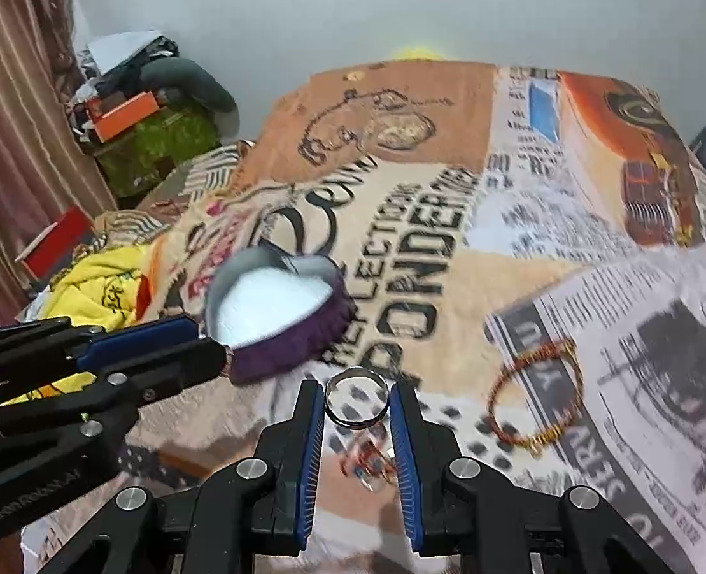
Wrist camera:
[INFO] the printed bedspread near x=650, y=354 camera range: 19.0 centimetres
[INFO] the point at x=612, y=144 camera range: 46.3 centimetres
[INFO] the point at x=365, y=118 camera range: 64.5 centimetres
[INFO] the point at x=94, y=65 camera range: 126.3 centimetres
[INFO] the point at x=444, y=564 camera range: 14.4 centimetres
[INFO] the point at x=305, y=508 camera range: 7.1 centimetres
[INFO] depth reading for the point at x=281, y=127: 65.2 centimetres
